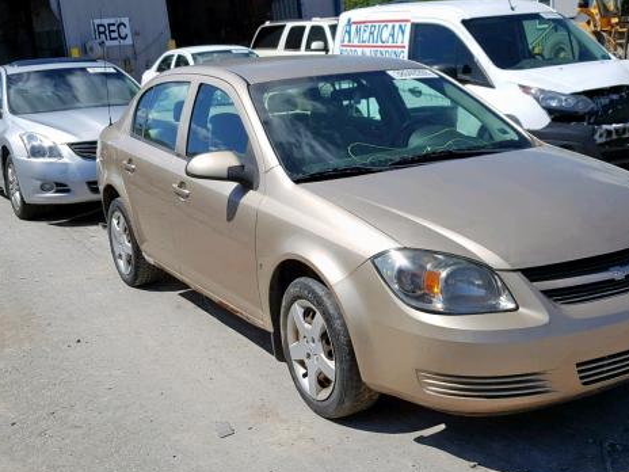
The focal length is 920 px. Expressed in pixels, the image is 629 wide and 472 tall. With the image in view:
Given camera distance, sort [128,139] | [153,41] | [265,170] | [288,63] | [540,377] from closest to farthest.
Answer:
[540,377]
[265,170]
[288,63]
[128,139]
[153,41]

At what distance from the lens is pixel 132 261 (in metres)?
6.82

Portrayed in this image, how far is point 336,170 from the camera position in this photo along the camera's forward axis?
182 inches

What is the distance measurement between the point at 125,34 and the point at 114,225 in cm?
1728

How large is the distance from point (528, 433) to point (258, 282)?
152 centimetres

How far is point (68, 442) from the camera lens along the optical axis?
4419 millimetres

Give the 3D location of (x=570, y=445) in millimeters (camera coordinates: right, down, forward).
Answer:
(1094, 897, 3902)

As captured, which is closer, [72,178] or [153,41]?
[72,178]

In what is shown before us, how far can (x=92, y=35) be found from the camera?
22.8 m

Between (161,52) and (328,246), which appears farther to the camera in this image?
(161,52)

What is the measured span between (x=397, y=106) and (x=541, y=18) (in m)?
5.90

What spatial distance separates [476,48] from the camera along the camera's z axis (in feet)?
32.0

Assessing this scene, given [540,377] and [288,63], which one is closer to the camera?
[540,377]

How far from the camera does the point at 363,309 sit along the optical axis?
3.86 m

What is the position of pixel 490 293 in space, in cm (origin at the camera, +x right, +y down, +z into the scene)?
(70, 23, 365)

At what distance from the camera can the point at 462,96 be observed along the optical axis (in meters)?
5.54

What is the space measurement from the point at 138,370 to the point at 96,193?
4634 mm

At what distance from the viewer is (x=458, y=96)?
5526mm

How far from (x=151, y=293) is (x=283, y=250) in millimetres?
2714

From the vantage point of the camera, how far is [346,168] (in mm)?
4644

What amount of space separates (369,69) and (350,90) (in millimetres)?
278

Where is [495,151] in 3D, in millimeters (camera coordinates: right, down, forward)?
(979, -459, 4972)

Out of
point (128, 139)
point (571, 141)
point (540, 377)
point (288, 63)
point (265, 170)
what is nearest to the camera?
point (540, 377)
